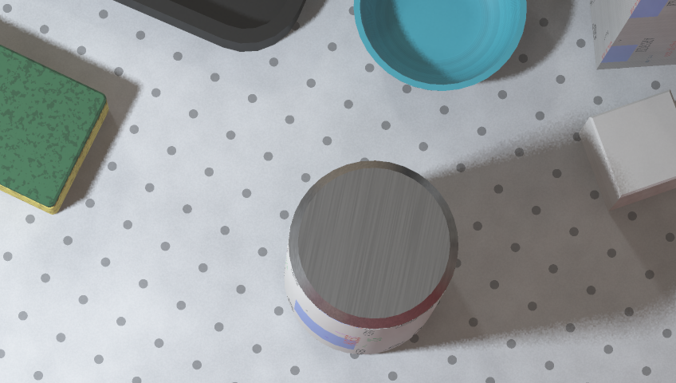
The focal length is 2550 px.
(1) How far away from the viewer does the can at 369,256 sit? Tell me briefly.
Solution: Close to 1.11 m.
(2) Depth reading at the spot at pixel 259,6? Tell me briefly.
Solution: I'd estimate 1.23 m.
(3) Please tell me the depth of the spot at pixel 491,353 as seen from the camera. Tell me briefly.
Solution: I'd say 1.21 m.
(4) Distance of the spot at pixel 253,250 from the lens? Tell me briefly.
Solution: 1.21 m.
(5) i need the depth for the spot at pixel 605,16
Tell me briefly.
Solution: Roughly 1.20 m.
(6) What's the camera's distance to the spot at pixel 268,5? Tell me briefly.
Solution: It's roughly 1.23 m from the lens.
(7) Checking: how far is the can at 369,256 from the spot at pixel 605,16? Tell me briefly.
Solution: approx 0.18 m
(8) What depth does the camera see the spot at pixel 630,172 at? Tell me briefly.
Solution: Looks like 1.19 m.
